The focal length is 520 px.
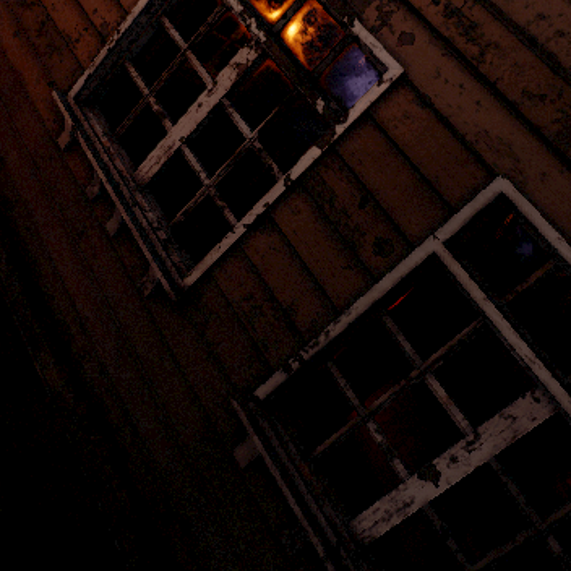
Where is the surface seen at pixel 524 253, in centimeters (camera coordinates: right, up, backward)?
(96, 12, -197)

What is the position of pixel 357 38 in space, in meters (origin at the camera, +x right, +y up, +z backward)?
(0.31, 1.07, -2.10)

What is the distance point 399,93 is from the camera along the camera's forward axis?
2.02 metres

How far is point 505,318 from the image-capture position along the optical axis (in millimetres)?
1831

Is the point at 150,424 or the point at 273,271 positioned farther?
the point at 150,424

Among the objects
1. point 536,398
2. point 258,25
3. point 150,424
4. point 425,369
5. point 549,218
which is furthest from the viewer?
point 150,424

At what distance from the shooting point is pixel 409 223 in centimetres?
203

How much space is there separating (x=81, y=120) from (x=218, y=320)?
1.41m

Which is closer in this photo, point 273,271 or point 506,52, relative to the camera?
point 506,52

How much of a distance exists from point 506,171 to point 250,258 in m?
1.20

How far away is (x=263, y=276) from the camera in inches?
94.9

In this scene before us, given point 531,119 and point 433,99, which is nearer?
point 531,119

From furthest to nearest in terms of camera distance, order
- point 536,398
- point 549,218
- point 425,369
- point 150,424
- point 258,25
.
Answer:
point 150,424, point 258,25, point 425,369, point 536,398, point 549,218

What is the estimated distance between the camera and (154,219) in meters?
2.77

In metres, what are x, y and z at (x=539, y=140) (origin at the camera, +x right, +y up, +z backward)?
(0.94, 0.53, -1.75)

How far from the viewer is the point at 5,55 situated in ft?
11.2

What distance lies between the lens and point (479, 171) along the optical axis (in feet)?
6.16

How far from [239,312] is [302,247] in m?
0.45

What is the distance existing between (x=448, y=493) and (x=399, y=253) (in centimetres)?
366

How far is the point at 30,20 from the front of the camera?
10.7 feet

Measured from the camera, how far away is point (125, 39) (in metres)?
2.82

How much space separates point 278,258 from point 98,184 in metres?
1.18

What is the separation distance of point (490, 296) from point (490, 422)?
47 centimetres
